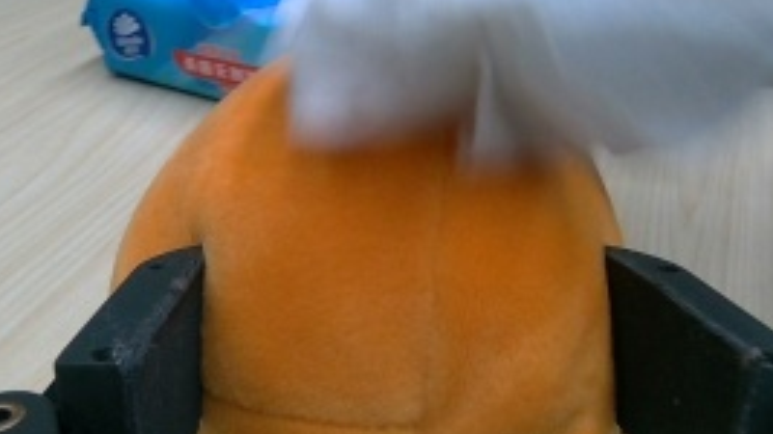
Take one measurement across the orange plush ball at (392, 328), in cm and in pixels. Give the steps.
Real span ~ 5.7 cm
Endpoints: (204, 328), (609, 328)
Span in pixels = 609 - 204 = 405 px
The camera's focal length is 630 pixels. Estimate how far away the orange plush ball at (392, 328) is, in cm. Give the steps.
Depth = focal length * real span / span in pixels = 630 * 5.7 / 405 = 8.9 cm
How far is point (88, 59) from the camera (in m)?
0.398
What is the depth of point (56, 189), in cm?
29.3
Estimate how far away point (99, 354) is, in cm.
6.7
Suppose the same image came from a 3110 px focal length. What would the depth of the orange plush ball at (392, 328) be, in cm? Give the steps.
Depth = focal length * real span / span in pixels = 3110 * 5.7 / 405 = 43.8 cm
